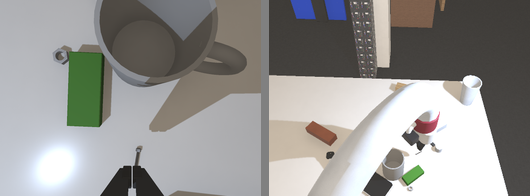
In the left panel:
Looking at this photo, what's the depth of the mug at pixel (162,40)? Reply in plain English.
The depth of the mug at pixel (162,40) is 17.1 centimeters.
Find the real distance, not the image one, between the block at pixel (85,89) and the nut at pixel (58,53). Reply in plain English.
The segment joining the block at pixel (85,89) and the nut at pixel (58,53) has a length of 4.7 centimeters.
Measure how far the mug at pixel (162,40) and the bolt at pixel (137,155) are from each other. Reply in plain English.
The real-world distance between the mug at pixel (162,40) and the bolt at pixel (137,155) is approximately 11.4 centimeters.
